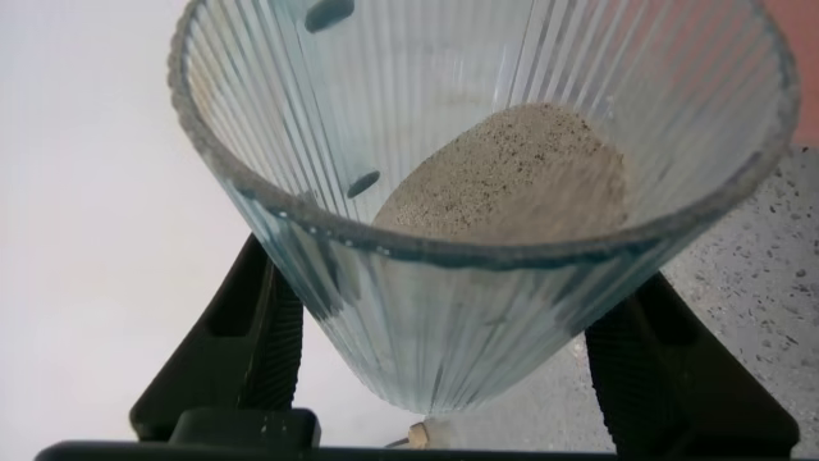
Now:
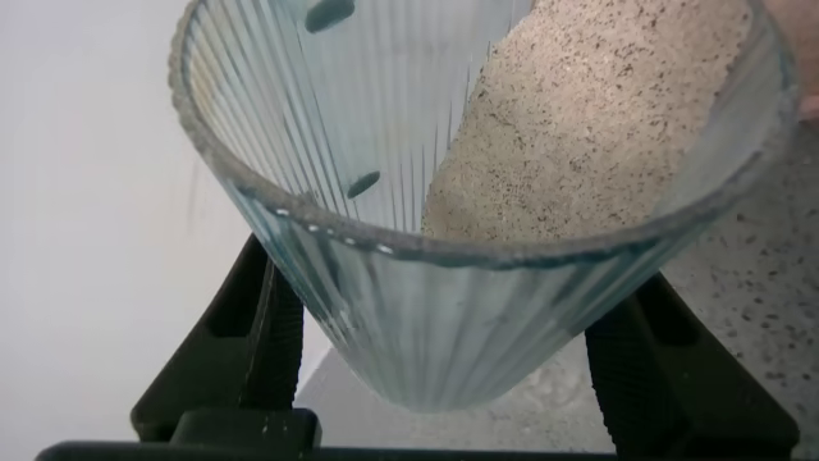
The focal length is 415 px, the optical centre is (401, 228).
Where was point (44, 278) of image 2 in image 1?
hidden
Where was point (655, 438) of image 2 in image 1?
on the gripper
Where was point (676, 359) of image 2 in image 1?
on the gripper
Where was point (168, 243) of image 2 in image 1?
hidden
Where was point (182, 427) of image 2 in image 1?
on the gripper
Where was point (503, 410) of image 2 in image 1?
hidden
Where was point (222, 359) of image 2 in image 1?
on the gripper
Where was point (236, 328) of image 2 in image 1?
on the gripper
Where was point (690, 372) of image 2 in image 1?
on the gripper
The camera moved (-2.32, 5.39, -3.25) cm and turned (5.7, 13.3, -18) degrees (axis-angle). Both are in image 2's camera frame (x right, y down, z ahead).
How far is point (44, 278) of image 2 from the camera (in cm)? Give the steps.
Match in image 1: hidden, so can't triangulate
Estimated depth ~ 38.2 cm
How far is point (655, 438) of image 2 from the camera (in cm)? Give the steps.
Match in image 1: it moves with the camera, so can't triangulate
Estimated depth ~ 7.4 cm
